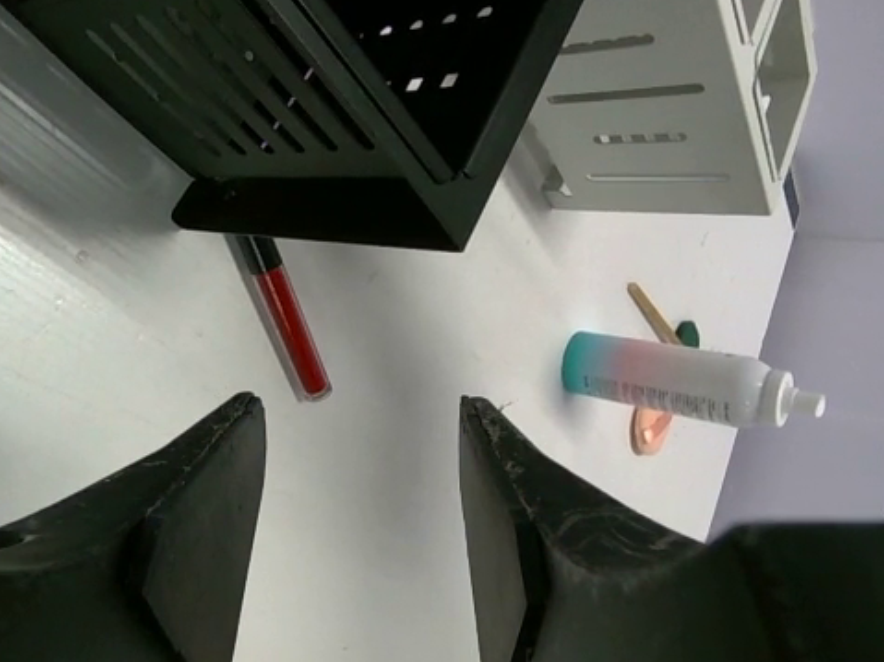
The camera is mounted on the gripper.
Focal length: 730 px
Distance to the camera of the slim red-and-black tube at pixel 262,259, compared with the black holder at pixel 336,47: farther.
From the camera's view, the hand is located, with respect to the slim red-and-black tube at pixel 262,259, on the right.
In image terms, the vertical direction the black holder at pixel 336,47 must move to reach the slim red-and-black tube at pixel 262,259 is down.
